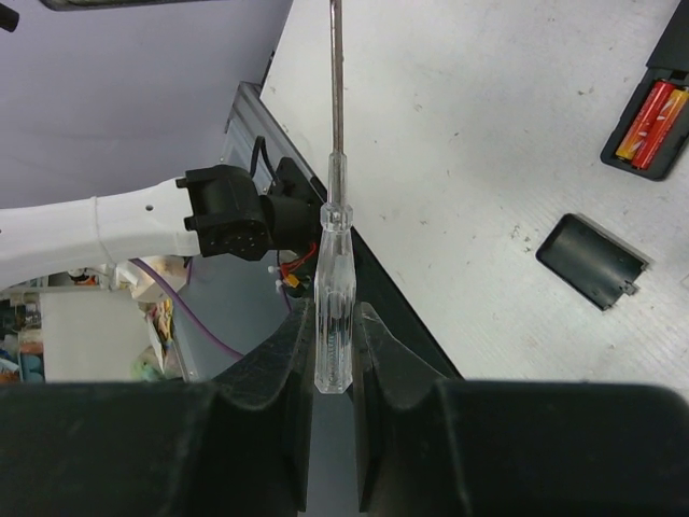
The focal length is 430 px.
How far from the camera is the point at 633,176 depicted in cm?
25.2

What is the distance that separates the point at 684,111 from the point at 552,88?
0.278 ft

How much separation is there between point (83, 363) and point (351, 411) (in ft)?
8.132

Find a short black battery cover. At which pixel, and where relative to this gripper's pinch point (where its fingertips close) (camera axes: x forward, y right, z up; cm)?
(590,263), offset (11.7, 16.0, 1.5)

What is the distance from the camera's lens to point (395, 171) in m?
0.407

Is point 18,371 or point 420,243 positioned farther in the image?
point 18,371

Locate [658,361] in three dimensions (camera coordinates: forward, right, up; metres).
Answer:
(0.243, 0.183, -0.060)

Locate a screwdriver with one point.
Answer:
(332, 312)

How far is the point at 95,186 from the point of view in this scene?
667 millimetres

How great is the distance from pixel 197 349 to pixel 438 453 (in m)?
0.850

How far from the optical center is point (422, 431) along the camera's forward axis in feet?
0.145

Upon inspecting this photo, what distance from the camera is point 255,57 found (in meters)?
0.642

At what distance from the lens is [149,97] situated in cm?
61.1

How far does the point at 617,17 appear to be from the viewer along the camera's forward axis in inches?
10.15

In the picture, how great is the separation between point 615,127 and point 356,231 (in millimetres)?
253

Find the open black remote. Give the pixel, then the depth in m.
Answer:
[669, 43], 0.228 m

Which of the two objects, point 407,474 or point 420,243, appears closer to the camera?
point 407,474

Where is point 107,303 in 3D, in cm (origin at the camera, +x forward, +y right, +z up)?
(266.3, -148.8, -29.2)

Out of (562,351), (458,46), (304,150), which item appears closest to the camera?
(562,351)

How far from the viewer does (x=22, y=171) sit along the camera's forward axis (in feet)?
1.965
